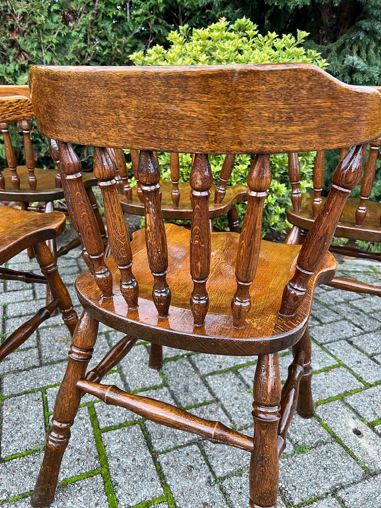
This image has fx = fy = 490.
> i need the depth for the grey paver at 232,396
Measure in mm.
1275 millimetres
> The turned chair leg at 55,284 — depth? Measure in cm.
126.9 centimetres
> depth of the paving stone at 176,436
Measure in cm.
116.4 centimetres
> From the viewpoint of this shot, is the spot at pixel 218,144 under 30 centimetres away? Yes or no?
No
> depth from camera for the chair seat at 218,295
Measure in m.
0.912 metres
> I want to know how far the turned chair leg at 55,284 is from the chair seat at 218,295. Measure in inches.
21.2 inches
